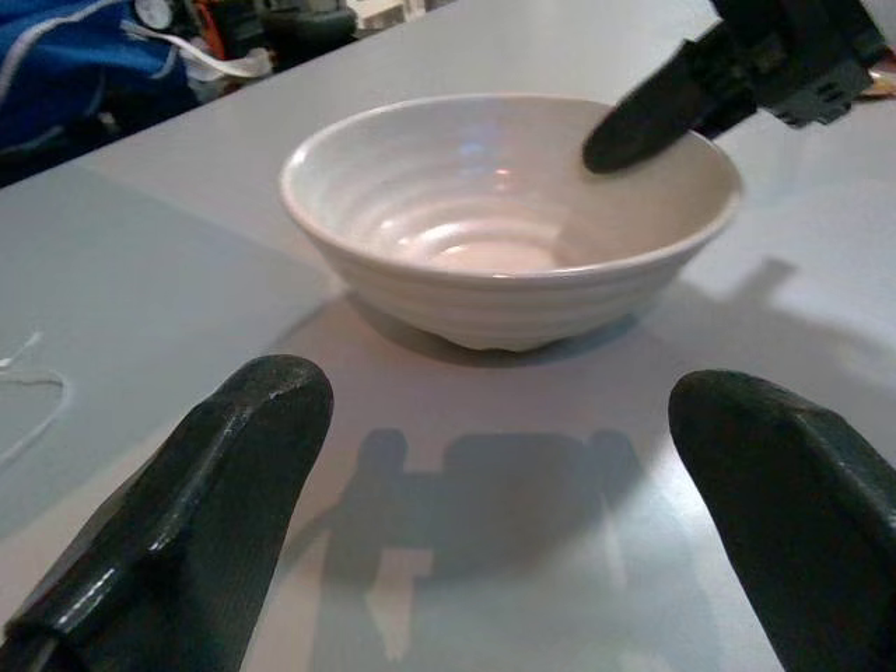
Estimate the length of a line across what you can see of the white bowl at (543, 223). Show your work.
True span ≈ 12.6 cm
Edge pixels: (298, 223), (725, 223)
Apparent span = 725 − 298 = 427 px
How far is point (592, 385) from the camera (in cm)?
19.3
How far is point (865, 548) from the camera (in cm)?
6.0
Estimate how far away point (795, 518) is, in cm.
7.1
